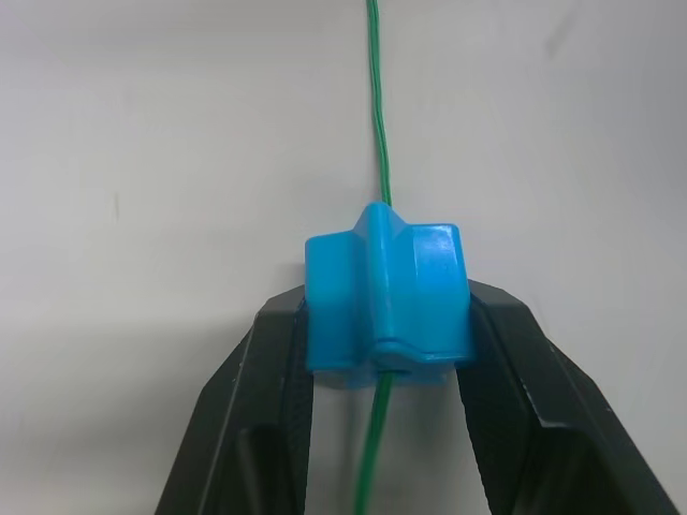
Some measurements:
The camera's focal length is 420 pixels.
Q: Guess how far the blue block at pixel (389, 302) is from the lens.
A: The depth is 2.9 inches.
Q: Guess how far pixel (216, 276) is from the lens.
A: The depth is 4.2 inches.
Q: Guess how far pixel (274, 224) is from the lens.
A: The depth is 4.3 inches.
Q: Guess how far pixel (304, 446) is from the lens.
A: The depth is 3.1 inches.
Q: Guess how far pixel (385, 270) is from the lens.
A: The depth is 3.0 inches.
Q: Guess how far pixel (424, 113) is from the lens.
A: The depth is 4.7 inches.
